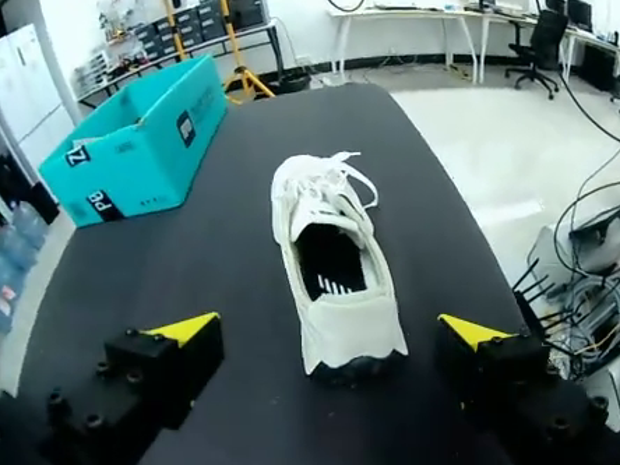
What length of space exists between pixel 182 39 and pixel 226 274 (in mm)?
2827

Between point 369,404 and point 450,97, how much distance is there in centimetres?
264.4

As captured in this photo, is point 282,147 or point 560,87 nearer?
point 282,147

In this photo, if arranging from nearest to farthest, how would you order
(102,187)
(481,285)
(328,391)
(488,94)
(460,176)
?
1. (328,391)
2. (481,285)
3. (102,187)
4. (460,176)
5. (488,94)

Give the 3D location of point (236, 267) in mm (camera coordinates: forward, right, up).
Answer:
(344, -88, -42)

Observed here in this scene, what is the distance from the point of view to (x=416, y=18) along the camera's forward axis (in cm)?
245.1

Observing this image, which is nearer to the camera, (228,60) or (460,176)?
(460,176)

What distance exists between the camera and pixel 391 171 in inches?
16.30

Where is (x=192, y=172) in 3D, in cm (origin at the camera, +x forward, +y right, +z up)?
(48.6, -21.1, 10.4)

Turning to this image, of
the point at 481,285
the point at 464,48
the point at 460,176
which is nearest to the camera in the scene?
the point at 481,285

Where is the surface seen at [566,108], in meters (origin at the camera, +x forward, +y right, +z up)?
(1.887, 2.540, 1.201)

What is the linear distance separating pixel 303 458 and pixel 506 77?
3697mm

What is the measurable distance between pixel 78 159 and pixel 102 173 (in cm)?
5.2

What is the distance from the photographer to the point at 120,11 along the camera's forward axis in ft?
6.67

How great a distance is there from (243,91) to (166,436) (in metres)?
3.02

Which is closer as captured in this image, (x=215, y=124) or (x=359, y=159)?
(x=359, y=159)

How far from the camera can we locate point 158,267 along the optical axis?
36.3 centimetres

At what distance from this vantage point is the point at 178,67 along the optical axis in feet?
2.00

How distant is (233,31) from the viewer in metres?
2.15

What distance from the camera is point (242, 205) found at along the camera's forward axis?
0.42 m

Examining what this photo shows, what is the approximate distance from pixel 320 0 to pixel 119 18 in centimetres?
226.6

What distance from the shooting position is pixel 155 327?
300mm

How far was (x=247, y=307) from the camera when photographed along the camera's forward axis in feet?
0.99
